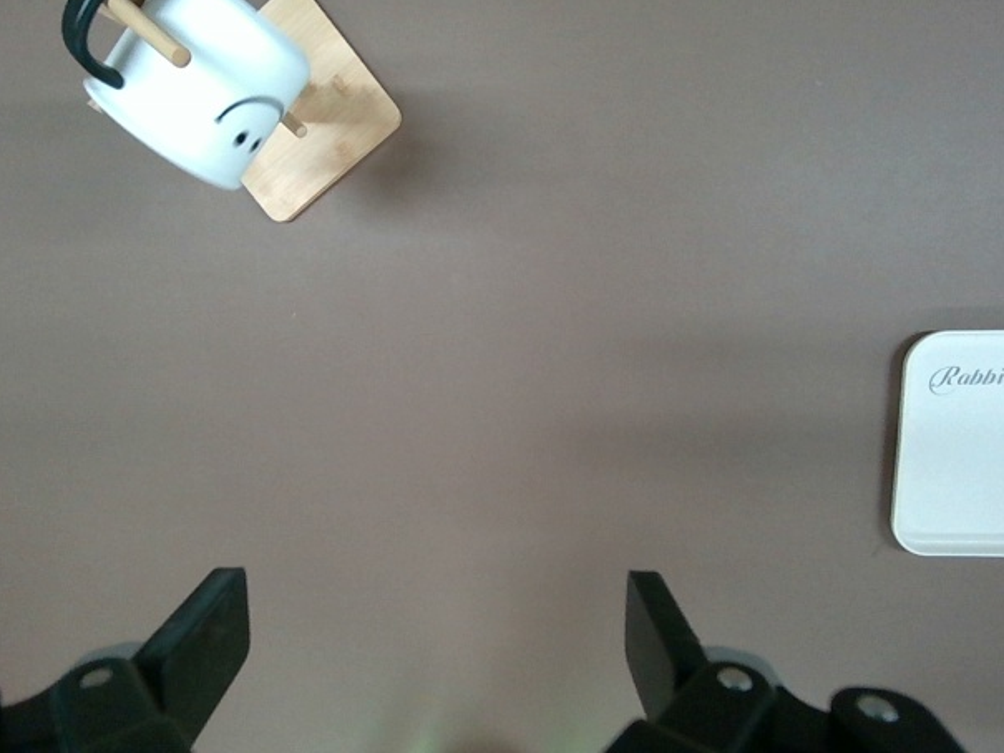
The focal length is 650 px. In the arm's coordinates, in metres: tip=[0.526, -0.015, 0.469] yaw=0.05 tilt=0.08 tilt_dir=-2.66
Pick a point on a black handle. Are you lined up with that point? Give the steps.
Black handle: at (87, 2)
Spot straight below the gripper: (505, 365)
Offset right in the image ≈ -0.175 m
Offset up in the image ≈ 0.213 m
Image right, in the arm's axes = (cos(yaw), sin(yaw)) = (cos(0.05), sin(0.05)) = (0.999, 0.050)
Image up, in the arm's axes = (-sin(yaw), cos(yaw)) = (-0.050, 0.999)
Move = offset right · image right + offset up · image up = -0.175 · (0.999, 0.050) + 0.213 · (-0.050, 0.999) = (-0.185, 0.204) m
Goal = tip + move = (0.526, -0.015) + (-0.185, 0.204) = (0.341, 0.189) m
Length of the move = √((-0.185)² + 0.204²) = 0.275 m
Lined up (within 0.02 m)? 0.275 ≥ 0.02, so no
